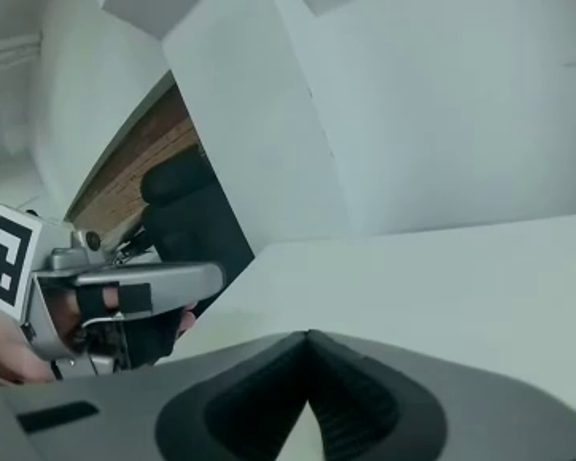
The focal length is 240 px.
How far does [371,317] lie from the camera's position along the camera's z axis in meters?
0.351

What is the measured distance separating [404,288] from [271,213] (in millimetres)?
427

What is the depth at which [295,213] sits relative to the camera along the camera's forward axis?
2.104 feet

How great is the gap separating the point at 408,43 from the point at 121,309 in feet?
2.220

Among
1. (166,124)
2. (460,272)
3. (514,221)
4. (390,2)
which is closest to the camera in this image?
(460,272)

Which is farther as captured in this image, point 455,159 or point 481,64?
point 455,159

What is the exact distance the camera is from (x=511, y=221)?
49.1 cm

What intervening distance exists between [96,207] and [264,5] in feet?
9.434

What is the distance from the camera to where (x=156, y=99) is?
34.89 inches

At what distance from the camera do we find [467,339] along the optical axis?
9.67 inches

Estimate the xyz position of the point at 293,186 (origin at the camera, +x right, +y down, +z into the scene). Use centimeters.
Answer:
(1.3, -11.1, 59.5)

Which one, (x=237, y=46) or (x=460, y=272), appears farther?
(x=237, y=46)

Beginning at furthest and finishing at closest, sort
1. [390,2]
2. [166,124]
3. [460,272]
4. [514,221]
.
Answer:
[166,124] → [514,221] → [390,2] → [460,272]

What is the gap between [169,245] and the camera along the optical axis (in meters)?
0.978

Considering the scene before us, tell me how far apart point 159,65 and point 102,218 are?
2.381 m

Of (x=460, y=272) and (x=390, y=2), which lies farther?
(x=390, y=2)

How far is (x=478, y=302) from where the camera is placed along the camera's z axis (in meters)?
0.278

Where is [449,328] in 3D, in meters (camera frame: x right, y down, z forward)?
(0.215, 0.136, 0.272)

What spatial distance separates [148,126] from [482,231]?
1.437 metres

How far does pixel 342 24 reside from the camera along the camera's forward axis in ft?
1.519

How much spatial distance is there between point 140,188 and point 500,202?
4.152 ft

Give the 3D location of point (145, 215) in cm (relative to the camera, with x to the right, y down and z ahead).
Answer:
(-63.4, -6.1, 99.0)

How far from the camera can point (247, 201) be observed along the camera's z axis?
716 mm
